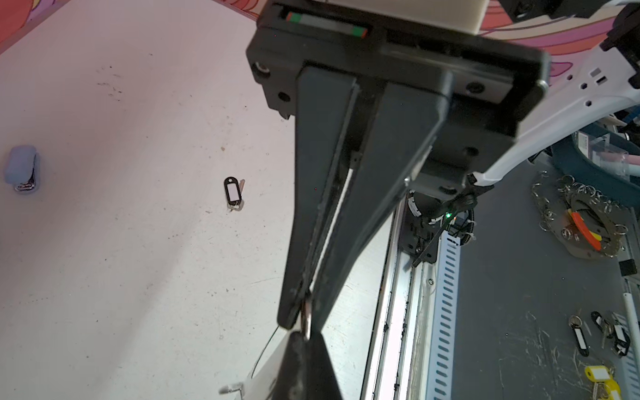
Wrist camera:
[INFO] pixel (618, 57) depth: 0.324 m
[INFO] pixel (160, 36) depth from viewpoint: 0.570 m
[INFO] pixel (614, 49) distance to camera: 0.327 m
